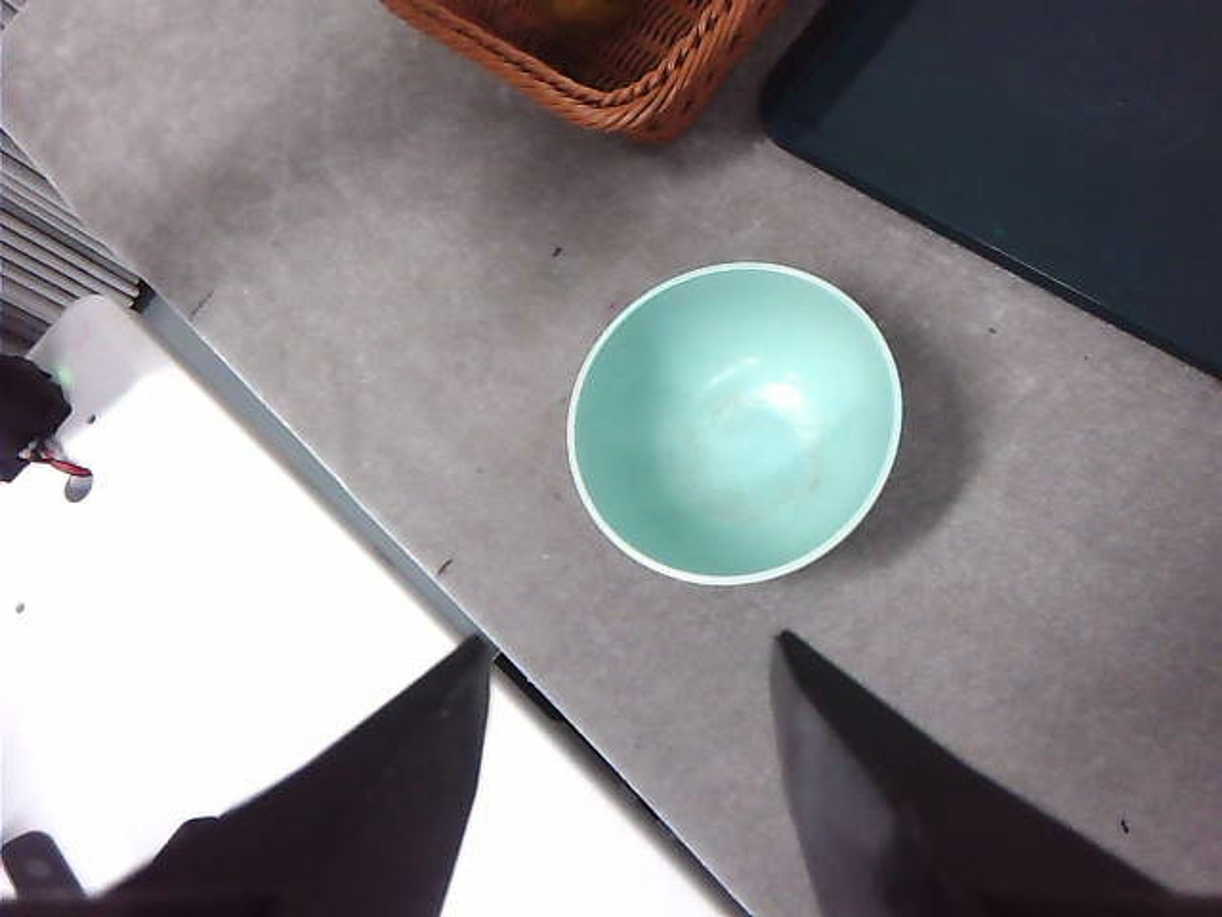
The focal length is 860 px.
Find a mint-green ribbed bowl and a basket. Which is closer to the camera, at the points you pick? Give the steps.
Mint-green ribbed bowl: pixel (736, 423), depth ≈ 36.1 cm
Basket: pixel (611, 58), depth ≈ 43.4 cm
Depths: 36.1 < 43.4
Closer to the camera: mint-green ribbed bowl
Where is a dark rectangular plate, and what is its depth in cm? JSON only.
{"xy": [1032, 155], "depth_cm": 35.2}
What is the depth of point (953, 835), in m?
0.073
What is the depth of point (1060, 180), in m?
0.346
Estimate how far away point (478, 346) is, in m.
0.417
